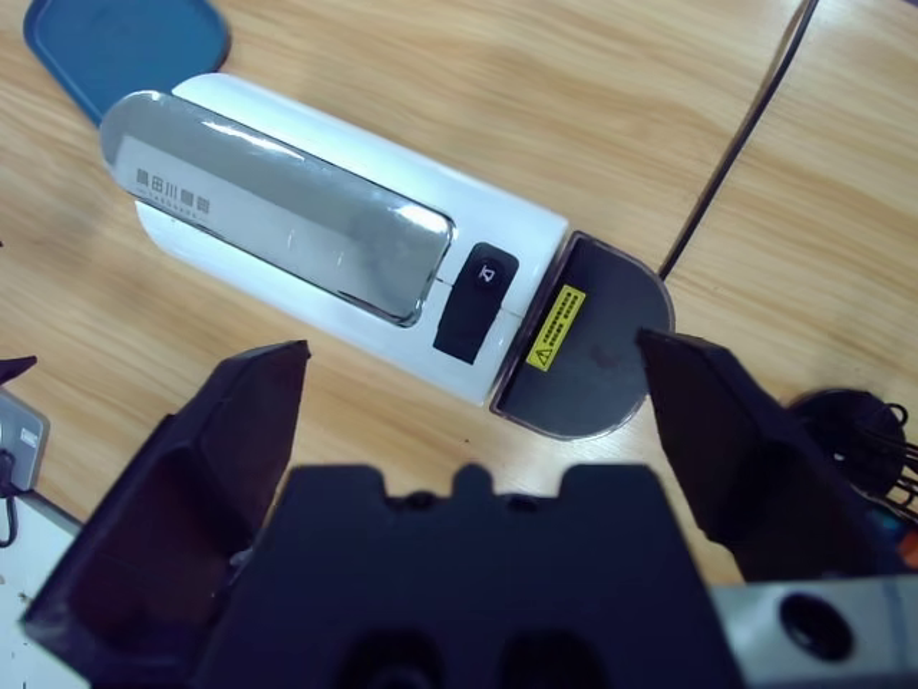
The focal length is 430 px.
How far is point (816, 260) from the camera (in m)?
0.349
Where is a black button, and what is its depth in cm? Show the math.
Position in the image: (474, 300)
Edge pixels: (449, 355), (498, 249)
Span in pixels = sqrt((498 - 449)^2 + (355 - 249)^2) = 117 px
True span: about 4.8 cm
Depth = focal length * true span / span in pixels = 430 * 4.8 / 117 = 17.6 cm
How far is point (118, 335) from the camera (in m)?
0.455
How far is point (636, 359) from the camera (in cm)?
21.8
